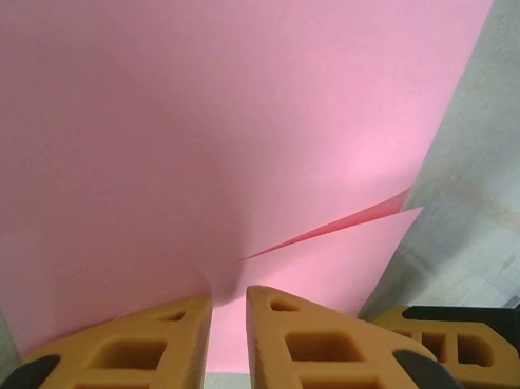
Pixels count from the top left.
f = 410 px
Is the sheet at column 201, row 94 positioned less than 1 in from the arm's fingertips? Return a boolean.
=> false
